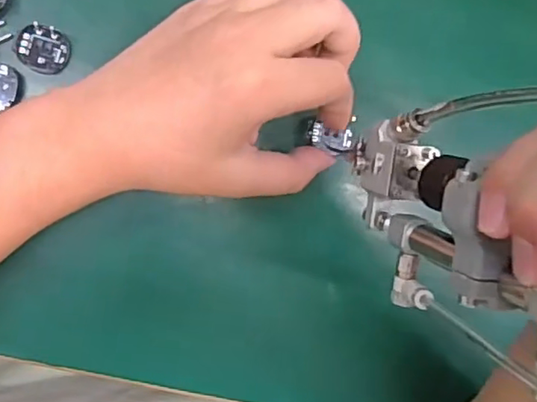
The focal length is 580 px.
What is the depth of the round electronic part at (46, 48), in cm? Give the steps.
Edge pixels: (13, 49), (72, 49)
Physical size ≈ 3.2 cm
Apparent size = 72 - 13 = 59 px
Depth = focal length * physical size / apparent size = 580 * 3.2 / 59 = 31.5 cm
